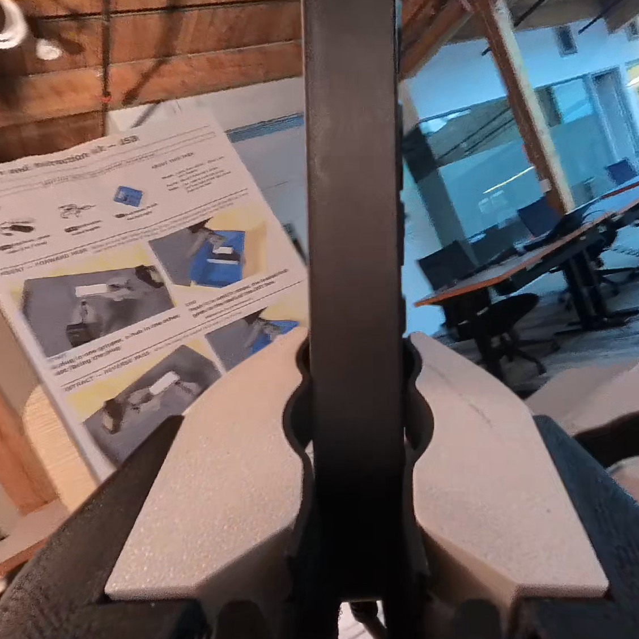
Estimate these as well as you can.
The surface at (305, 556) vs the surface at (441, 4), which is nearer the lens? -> the surface at (305, 556)
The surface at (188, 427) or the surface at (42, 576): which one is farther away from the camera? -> the surface at (188, 427)
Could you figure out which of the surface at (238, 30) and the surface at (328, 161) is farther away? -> the surface at (238, 30)
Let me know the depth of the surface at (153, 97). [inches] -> 168.0 inches
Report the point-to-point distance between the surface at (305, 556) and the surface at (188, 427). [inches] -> 1.4 inches
